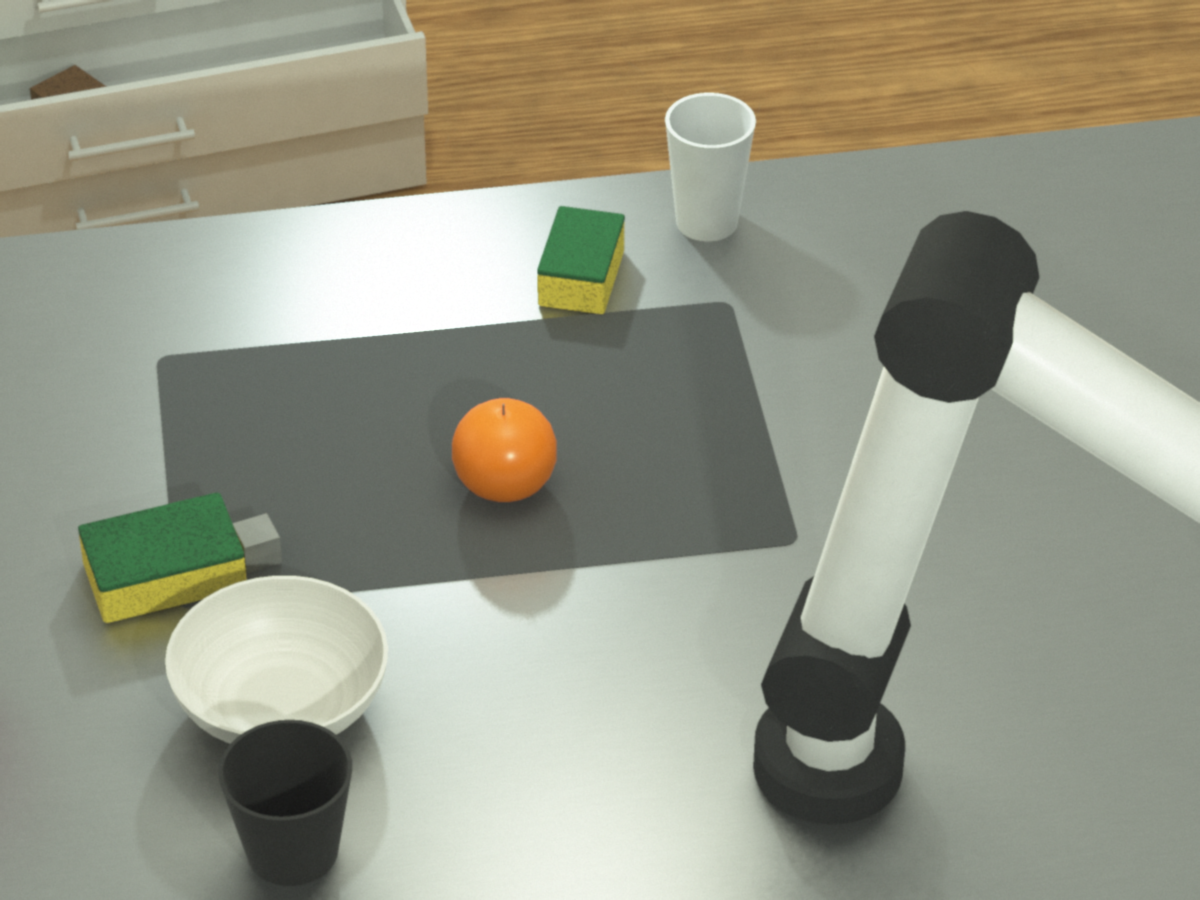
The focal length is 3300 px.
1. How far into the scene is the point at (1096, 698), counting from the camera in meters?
2.39
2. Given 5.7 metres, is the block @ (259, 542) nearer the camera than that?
Yep
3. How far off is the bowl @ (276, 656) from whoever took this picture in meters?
2.41
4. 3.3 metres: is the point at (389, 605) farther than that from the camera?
Nope
